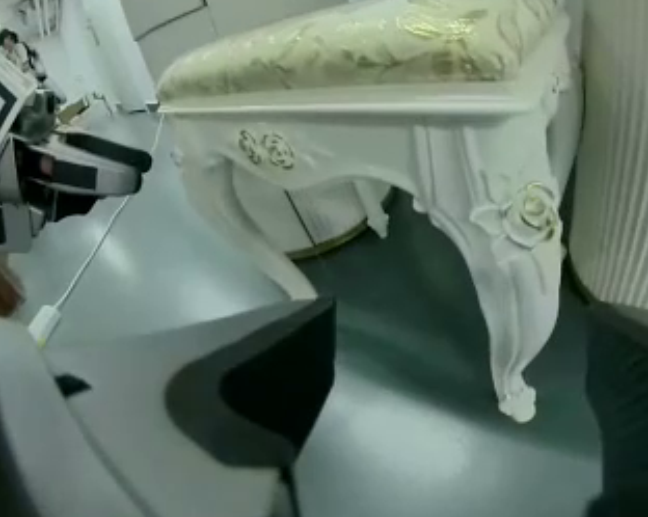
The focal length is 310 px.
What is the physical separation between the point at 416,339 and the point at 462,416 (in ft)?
0.435

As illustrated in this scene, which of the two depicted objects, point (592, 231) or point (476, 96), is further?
point (592, 231)

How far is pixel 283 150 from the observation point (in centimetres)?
20.7

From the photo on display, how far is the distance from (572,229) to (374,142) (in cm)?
39.0

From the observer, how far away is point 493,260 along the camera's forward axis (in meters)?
0.145

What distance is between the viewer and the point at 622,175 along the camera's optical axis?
0.671 ft

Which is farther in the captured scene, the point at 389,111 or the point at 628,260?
the point at 628,260

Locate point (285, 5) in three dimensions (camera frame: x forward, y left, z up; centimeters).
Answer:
(39.3, 8.9, 36.3)

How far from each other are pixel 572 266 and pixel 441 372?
0.834 feet

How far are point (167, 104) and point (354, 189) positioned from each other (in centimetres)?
37.6

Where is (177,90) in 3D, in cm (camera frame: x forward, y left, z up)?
(26.7, 14.1, 13.7)

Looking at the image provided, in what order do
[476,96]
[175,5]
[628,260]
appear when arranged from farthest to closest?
1. [175,5]
2. [628,260]
3. [476,96]

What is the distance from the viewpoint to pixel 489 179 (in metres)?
0.117

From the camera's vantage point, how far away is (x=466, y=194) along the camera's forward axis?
5.09 inches

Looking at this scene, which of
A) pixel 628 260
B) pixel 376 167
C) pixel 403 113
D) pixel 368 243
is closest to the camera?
pixel 403 113

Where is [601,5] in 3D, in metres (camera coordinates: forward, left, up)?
(0.129, -0.215, 0.199)

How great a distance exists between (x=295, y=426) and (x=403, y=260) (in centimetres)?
52.7

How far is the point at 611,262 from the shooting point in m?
0.283

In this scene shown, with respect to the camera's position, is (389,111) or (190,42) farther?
(190,42)

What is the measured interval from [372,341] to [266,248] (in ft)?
0.715

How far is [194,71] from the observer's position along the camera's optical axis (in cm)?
23.5

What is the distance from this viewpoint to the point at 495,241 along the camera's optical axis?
0.136m

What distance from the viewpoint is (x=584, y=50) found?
179 millimetres
